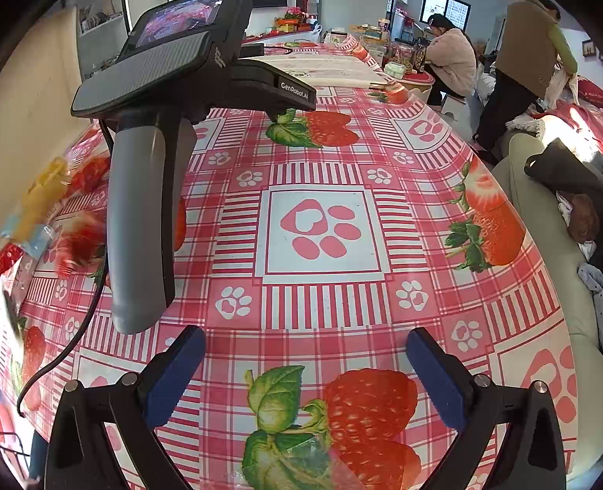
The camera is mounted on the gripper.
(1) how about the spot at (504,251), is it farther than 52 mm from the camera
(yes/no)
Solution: yes
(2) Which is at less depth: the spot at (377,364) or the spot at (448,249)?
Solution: The spot at (377,364) is nearer.
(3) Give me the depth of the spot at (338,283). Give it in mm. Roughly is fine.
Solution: Maybe 125 mm.
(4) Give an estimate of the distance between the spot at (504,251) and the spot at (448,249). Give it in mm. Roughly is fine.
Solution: The distance is about 40 mm.
